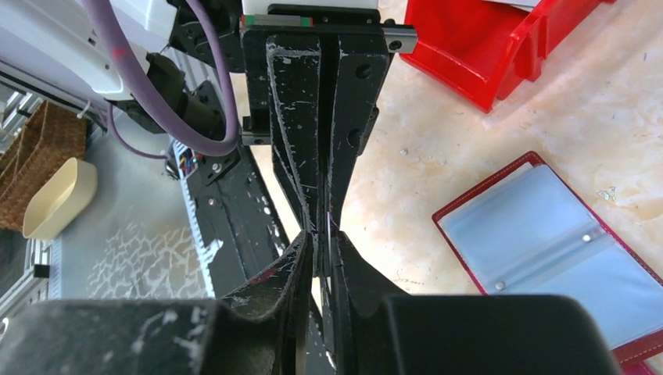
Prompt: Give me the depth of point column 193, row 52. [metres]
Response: 0.259 m.

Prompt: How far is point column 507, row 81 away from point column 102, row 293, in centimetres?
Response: 64.3 cm.

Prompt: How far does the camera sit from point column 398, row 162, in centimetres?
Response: 35.4 cm.

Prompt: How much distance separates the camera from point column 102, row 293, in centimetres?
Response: 54.7 cm.

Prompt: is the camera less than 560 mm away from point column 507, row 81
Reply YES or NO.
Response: YES.

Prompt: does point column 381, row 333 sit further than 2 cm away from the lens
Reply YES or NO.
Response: YES.

